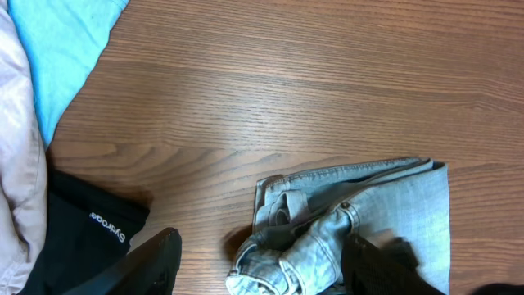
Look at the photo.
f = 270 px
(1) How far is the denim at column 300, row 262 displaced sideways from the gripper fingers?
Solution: 0.04 m to the right
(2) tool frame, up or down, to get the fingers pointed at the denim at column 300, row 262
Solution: down
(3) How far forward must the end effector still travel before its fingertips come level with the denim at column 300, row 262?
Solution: 0.11 m
